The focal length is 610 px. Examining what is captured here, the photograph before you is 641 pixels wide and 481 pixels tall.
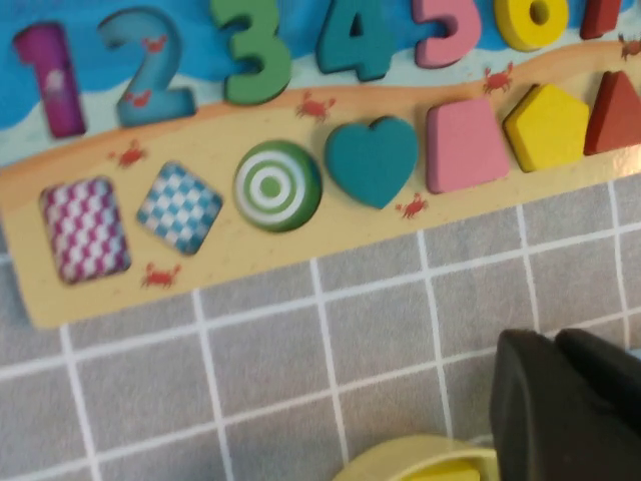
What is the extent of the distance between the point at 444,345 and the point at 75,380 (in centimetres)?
15.0

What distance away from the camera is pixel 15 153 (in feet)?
0.704

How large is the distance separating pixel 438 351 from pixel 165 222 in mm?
127

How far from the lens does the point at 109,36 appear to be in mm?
218

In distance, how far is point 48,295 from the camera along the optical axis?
0.721 feet

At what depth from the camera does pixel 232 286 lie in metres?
0.241

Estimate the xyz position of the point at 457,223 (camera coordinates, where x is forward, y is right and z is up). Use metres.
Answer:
(0.265, 0.059, 0.010)

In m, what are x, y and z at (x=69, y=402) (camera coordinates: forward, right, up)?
(0.229, -0.094, -0.058)

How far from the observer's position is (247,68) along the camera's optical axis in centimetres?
22.6

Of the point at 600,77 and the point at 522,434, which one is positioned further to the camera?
the point at 600,77

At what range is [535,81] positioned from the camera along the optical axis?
263mm

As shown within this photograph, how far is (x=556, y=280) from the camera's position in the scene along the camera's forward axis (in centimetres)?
27.8

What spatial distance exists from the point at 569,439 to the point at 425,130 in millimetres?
189

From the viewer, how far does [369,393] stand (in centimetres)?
25.8

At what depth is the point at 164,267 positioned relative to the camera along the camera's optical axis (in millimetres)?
230

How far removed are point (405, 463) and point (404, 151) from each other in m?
0.120

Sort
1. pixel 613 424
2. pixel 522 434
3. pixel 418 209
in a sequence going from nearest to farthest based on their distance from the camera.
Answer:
pixel 613 424
pixel 522 434
pixel 418 209

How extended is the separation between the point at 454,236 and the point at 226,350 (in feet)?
0.353

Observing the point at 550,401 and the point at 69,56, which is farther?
the point at 69,56

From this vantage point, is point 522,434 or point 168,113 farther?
point 168,113

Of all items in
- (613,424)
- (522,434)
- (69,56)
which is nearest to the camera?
(613,424)

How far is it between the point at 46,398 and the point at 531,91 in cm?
22.8

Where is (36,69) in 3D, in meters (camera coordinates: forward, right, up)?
(0.214, -0.099, 0.062)
